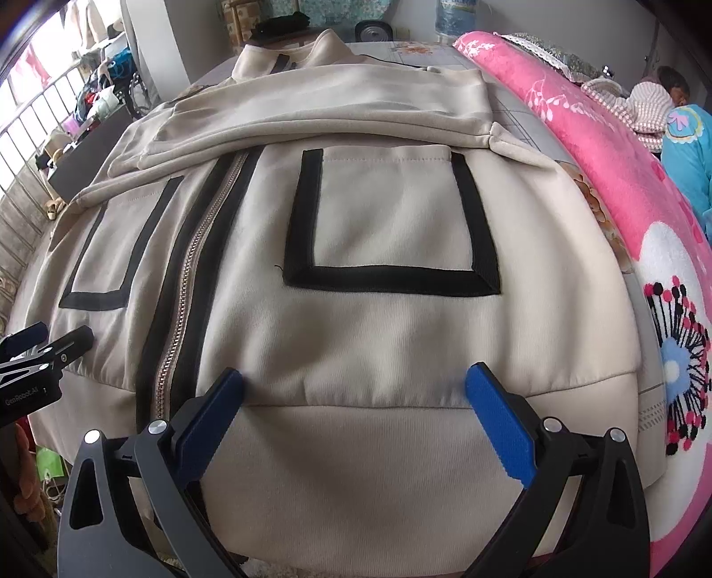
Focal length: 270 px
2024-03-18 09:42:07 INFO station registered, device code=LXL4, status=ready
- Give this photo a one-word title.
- Jacket
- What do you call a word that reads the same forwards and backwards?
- A palindrome
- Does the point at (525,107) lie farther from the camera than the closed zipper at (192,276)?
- Yes
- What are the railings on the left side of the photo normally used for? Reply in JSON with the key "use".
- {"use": "stopping people from falling over an edge"}
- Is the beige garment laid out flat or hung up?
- Laid out flat
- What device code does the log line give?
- The device code in the log line is LXL4.
